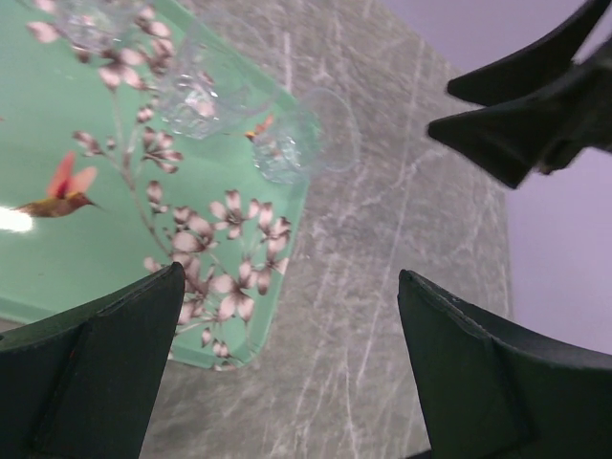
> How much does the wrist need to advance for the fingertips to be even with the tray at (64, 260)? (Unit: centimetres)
7.8
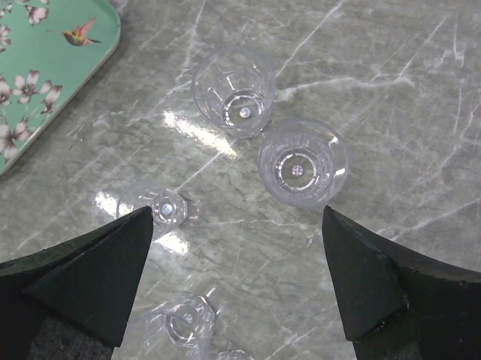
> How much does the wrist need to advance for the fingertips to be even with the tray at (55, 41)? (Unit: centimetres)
32.7
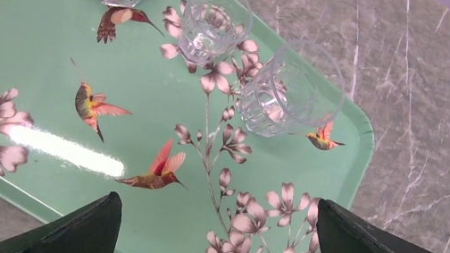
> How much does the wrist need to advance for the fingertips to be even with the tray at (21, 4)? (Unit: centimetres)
23.2
